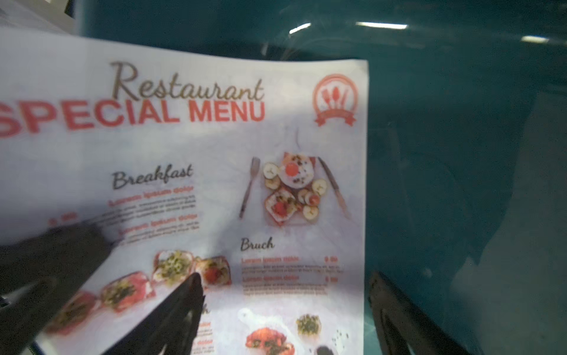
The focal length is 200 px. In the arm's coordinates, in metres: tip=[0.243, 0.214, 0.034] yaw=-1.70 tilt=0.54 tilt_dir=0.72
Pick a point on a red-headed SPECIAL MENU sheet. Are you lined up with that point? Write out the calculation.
Red-headed SPECIAL MENU sheet: at (207, 156)
Going straight down, the gripper lands at: (292, 276)
Offset right in the image ≈ -0.038 m
Offset up in the image ≈ 0.057 m
Image right, in the arm's axes = (cos(yaw), sin(yaw)) = (cos(-1.70), sin(-1.70)) = (-0.129, -0.992)
Image up, in the arm's axes = (-sin(yaw), cos(yaw)) = (0.992, -0.129)
Move = offset right * image right + offset up * image up = -0.038 * (-0.129, -0.992) + 0.057 * (0.992, -0.129) = (0.061, 0.030) m
Target = tip + move = (0.243, 0.214) + (0.061, 0.030) = (0.304, 0.244) m
Distance to move = sqrt(0.061^2 + 0.030^2) = 0.068 m
Lined up (within 0.02 m)? 0.068 >= 0.02, so no
